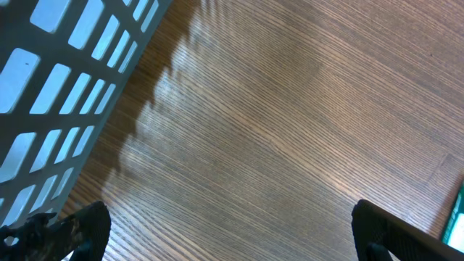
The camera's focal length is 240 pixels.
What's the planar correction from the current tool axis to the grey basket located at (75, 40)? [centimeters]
Left 8.8 cm / up 6.0 cm
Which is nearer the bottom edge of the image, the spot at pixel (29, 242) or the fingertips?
The spot at pixel (29, 242)
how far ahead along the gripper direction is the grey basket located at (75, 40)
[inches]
Approx. 2.7 in
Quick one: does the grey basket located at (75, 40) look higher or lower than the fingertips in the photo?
Higher
